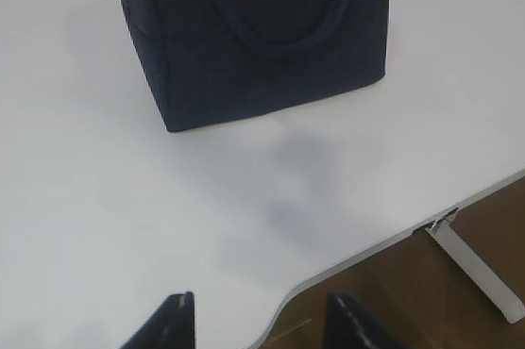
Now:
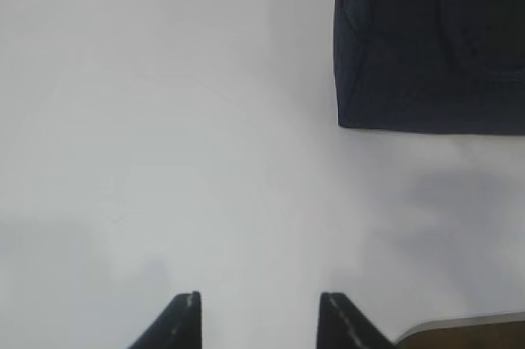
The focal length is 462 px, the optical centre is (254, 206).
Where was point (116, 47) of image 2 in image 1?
out of view
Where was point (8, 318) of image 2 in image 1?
out of view
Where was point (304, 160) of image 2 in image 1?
[144, 174]
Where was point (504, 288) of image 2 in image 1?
[350, 233]
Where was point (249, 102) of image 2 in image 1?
[70, 132]
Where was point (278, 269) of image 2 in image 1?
[148, 288]
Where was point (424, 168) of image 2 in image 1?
[256, 149]
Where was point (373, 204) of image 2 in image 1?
[221, 196]
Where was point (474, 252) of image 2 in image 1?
[318, 211]
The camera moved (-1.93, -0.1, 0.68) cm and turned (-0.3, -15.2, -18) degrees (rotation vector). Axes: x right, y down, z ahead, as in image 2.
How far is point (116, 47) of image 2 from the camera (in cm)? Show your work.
Same point in image 1: out of view, so can't triangulate
Estimated depth ≈ 53.6 cm
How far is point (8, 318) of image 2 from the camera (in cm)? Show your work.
Same point in image 1: out of view, so can't triangulate
Estimated depth ≈ 32.8 cm
